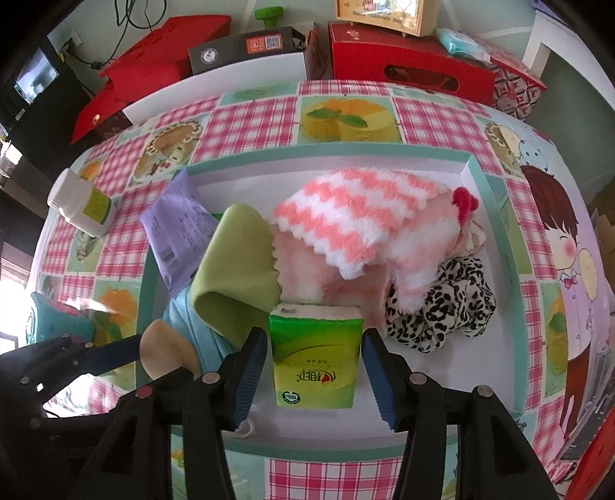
Of the teal-rimmed tray at (496,208) and the surface at (130,282), which is a longer way from the camera?
surface at (130,282)

Could you estimate how far the leopard-print scrunchie at (446,312) is from the camera? Give it in mm.
119

Using depth, how far is the teal-rimmed tray at (496,208) from the leopard-print scrunchie at (446,312)? Give it in mm.
111

So how far away from us is the surface at (182,313) in this picture? Give it in mm.
136

The lime-green cloth at (236,269) — depth? Give it in mm.
117

farther from camera: the surface at (501,230) than the green tissue pack at (316,360)?
Yep.

Report the point-to-point distance between the surface at (224,297) and the green tissue pack at (316,360). Give it in mm.
59

